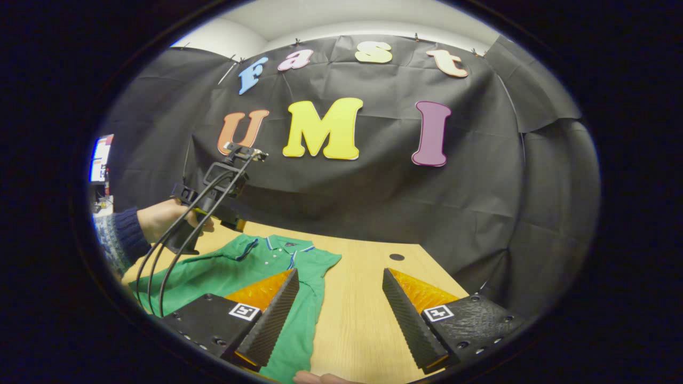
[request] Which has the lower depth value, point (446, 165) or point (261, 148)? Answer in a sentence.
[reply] Point (446, 165) is nearer the lens.
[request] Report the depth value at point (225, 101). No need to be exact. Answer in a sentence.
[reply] It's about 75cm away.
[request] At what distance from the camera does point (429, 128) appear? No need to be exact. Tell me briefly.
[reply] Approximately 58cm.
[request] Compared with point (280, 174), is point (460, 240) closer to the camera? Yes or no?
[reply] yes
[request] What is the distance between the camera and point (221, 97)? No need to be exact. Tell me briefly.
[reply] 75cm, roughly.
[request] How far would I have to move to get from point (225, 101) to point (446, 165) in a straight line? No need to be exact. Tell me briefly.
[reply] 135cm
